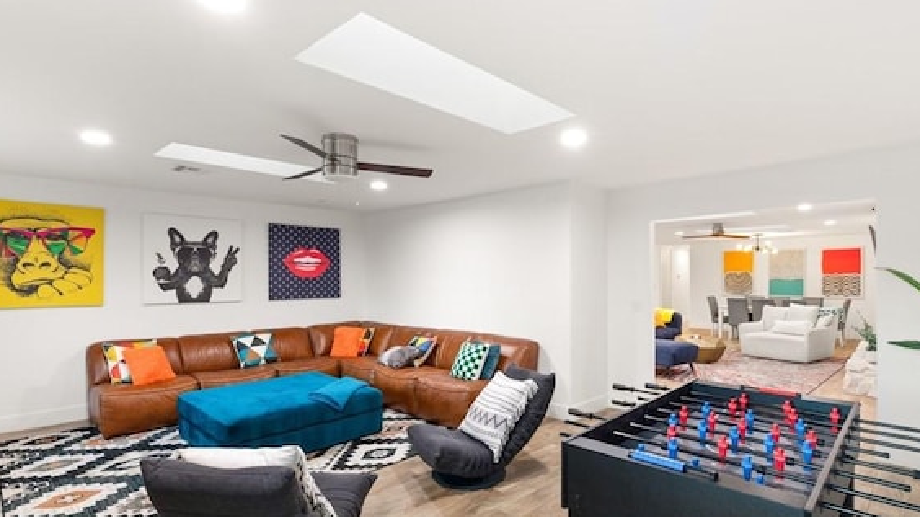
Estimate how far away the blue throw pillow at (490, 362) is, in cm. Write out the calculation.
Edges: (497, 344), (486, 380)
Physical size ≈ 37.2 cm
Size in the image = √((497 − 486)² + (380 − 344)²) = 38 px
Focal length ≈ 480 px
Depth = focal length × physical size / size in the image = 480 × 37.2 / 38 = 469.9 cm
